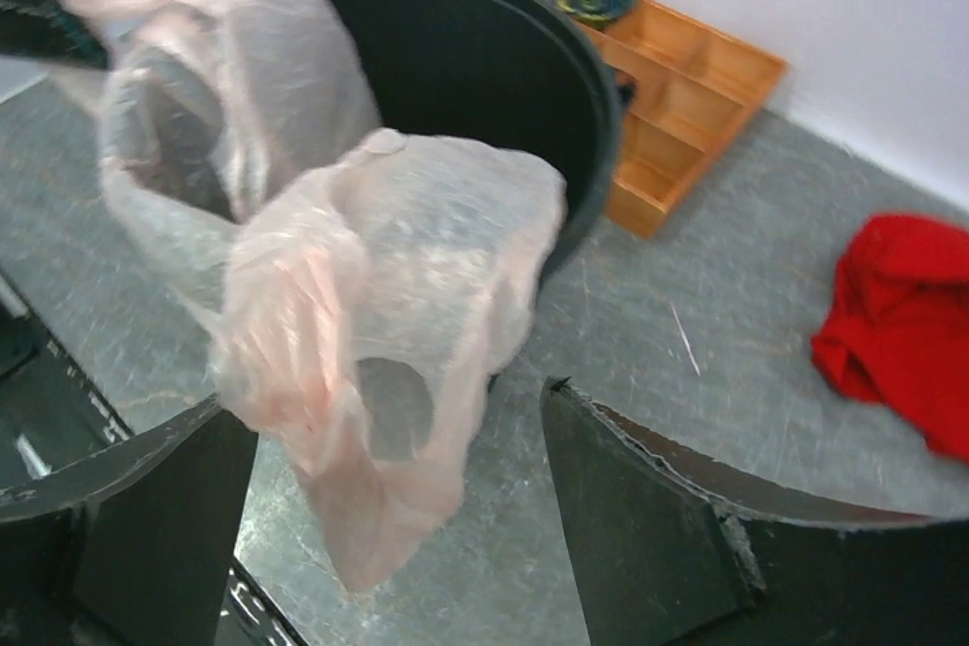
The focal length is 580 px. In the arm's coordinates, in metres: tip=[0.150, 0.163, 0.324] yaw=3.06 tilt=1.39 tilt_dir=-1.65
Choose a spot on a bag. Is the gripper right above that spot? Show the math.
Bag: at (403, 269)
Spot straight below the gripper: (412, 554)
Error right in the image ≈ 0.000 m
Error up in the image ≈ 0.048 m
Image right, in the arm's axes = (cos(yaw), sin(yaw)) = (cos(3.06), sin(3.06)) = (-0.997, 0.082)
Image up, in the arm's axes = (-sin(yaw), cos(yaw)) = (-0.082, -0.997)
Move = error right × image right + error up × image up = 0.000 × (-0.997, 0.082) + 0.048 × (-0.082, -0.997) = (-0.004, -0.048) m
Goal = tip + move = (0.150, 0.163) + (-0.004, -0.048) = (0.146, 0.115) m
Length of the move = √((-0.004)² + (-0.048)²) = 0.048 m
Lined up (within 0.02 m)? 0.048 ≥ 0.02, so no
